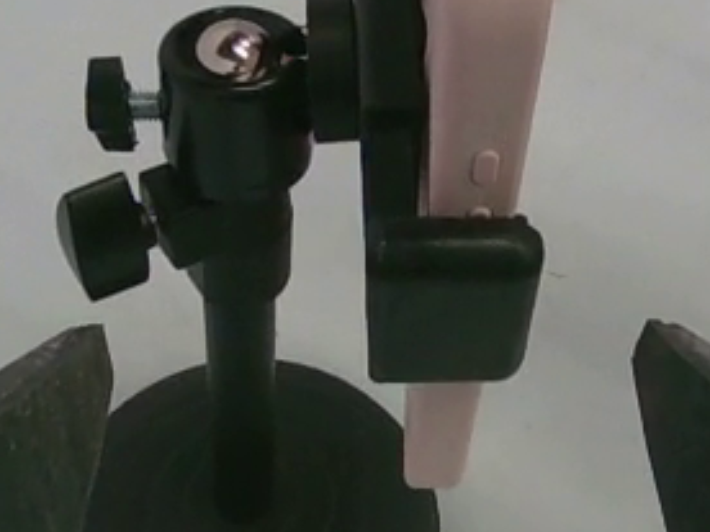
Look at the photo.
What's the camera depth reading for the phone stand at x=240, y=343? 22.8 centimeters
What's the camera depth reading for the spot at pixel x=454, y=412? 19.1 centimeters
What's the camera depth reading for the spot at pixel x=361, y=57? 15.9 centimeters
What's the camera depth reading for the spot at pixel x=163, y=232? 19.1 centimeters
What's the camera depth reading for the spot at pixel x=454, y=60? 12.0 centimeters
